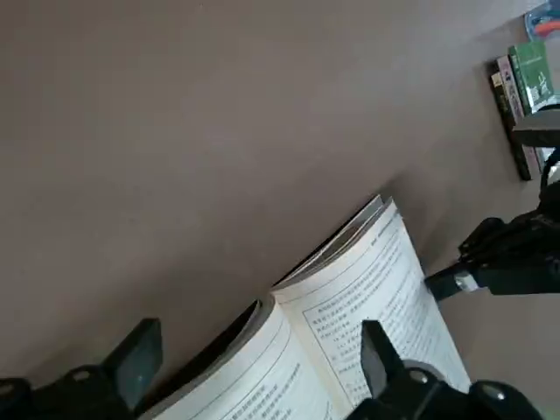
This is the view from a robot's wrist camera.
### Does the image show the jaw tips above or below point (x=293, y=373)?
Above

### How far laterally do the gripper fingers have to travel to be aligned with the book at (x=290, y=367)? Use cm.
1.3 cm right

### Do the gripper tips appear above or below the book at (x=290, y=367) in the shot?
Above

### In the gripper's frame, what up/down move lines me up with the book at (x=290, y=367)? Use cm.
5.6 cm down

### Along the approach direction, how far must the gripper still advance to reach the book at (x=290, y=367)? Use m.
Approx. 0.057 m

